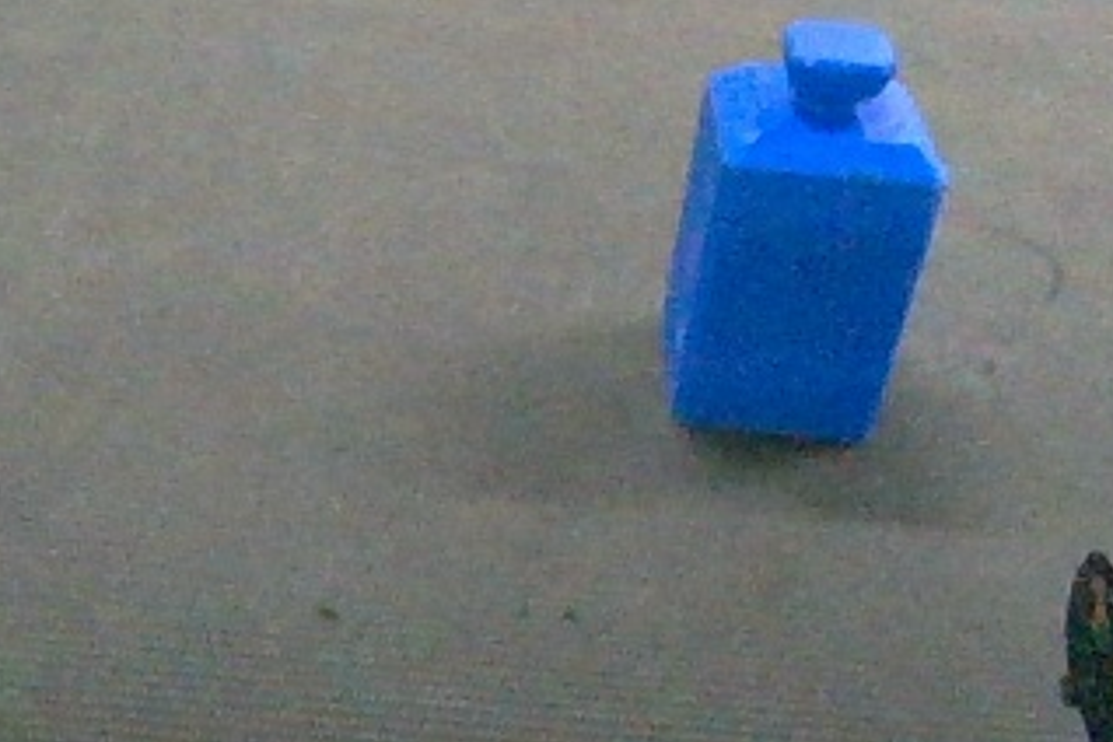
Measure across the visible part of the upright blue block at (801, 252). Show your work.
Real size ≈ 9.4 cm
Opposite edges: (765, 435), (848, 23)
Size in the image = √((848 − 765)² + (435 − 23)²) = 420 px
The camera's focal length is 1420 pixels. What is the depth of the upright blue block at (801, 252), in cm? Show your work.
Distance = focal length × real size ÷ size in the image = 1420 × 9.4 ÷ 420 = 31.8 cm
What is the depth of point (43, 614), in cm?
27.5
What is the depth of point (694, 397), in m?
0.32
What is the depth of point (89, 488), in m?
0.30
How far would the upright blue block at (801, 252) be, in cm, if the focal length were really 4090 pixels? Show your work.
Distance = focal length × real size ÷ size in the image = 4090 × 9.4 ÷ 420 = 91.5 cm
